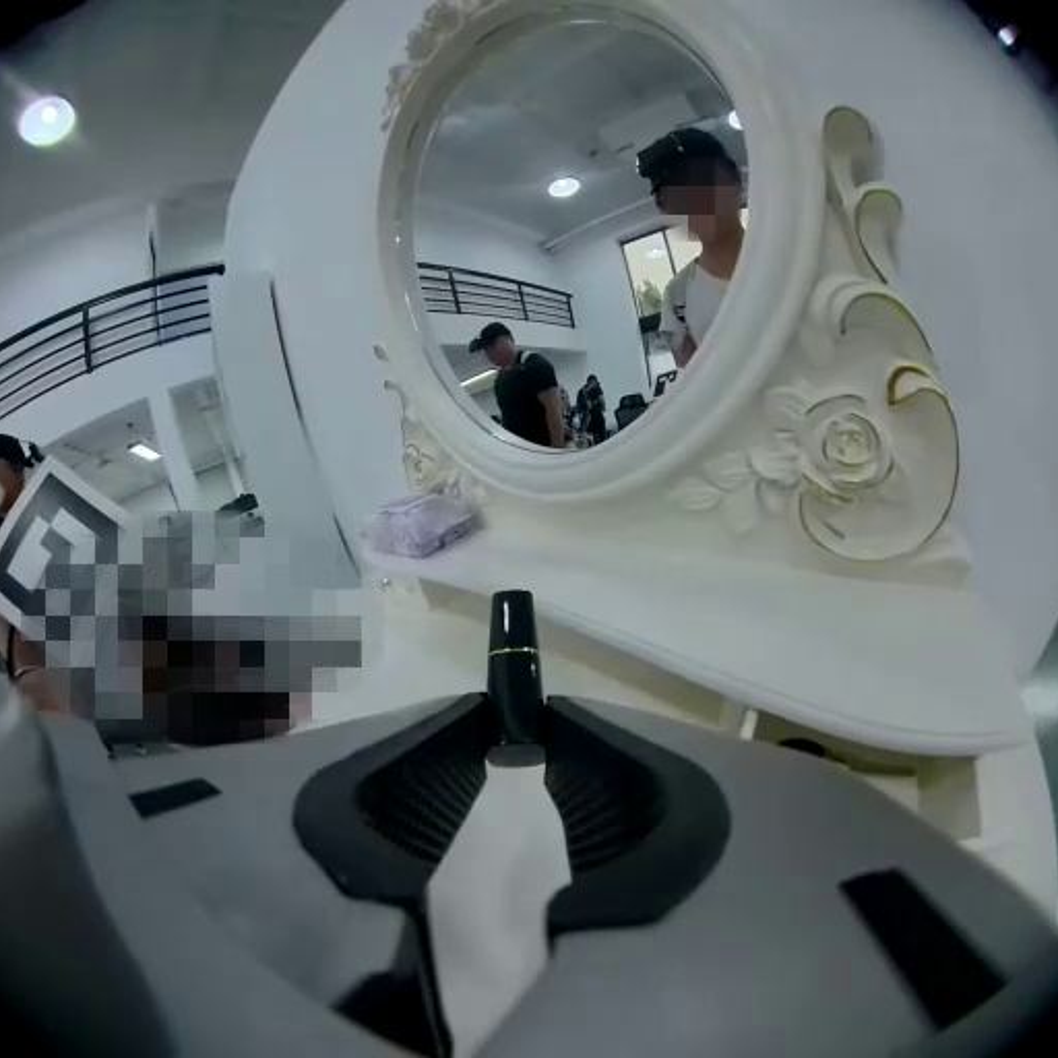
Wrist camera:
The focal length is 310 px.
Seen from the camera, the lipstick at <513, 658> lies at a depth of 115 millimetres.
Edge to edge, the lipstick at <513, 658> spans 20 millimetres.
